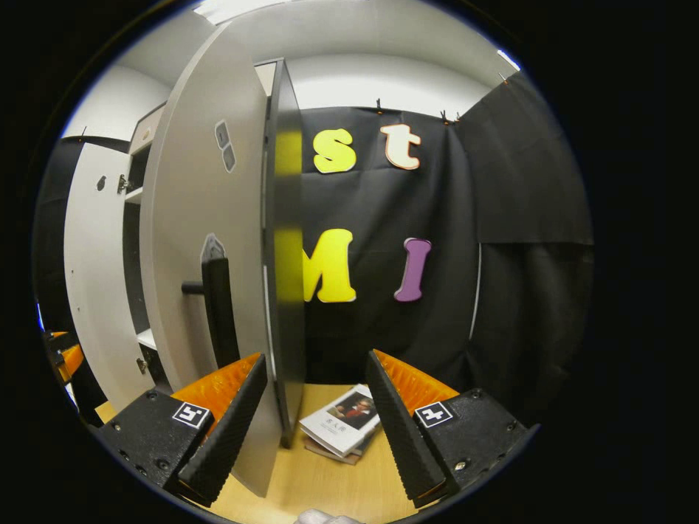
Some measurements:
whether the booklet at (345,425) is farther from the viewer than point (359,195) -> No.
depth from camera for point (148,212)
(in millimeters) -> Looks like 93 mm.
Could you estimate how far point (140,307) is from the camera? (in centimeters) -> Approximately 44.4 cm.
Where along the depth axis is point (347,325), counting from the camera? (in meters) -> Approximately 0.910 m.
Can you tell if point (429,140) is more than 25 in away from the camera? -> Yes.
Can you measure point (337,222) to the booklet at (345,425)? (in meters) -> They're about 0.808 m apart.
